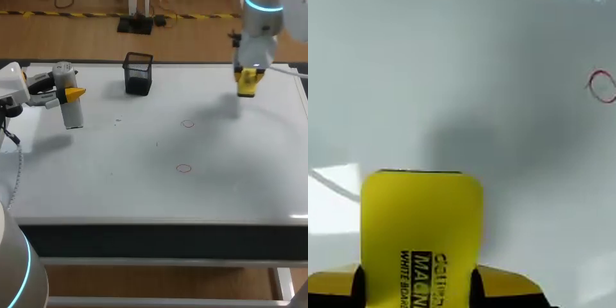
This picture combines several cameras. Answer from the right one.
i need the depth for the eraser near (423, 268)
I'd estimate 10.5 cm.
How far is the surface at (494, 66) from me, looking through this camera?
Depth: 19.6 cm.
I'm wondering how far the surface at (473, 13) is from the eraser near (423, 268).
Around 17.9 cm.
